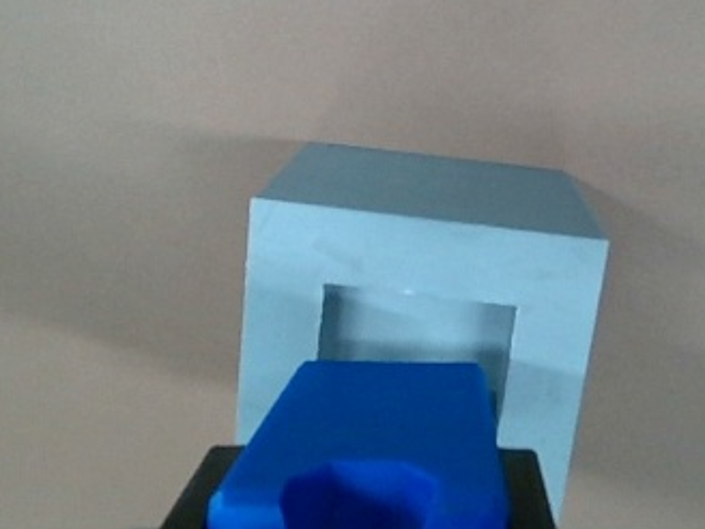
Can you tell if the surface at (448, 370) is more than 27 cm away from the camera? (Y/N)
N.
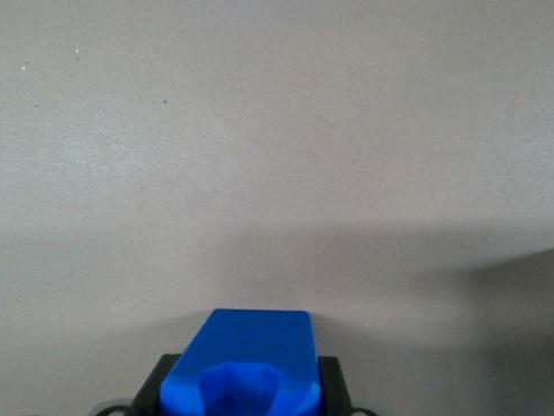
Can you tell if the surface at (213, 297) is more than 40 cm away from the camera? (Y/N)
N.
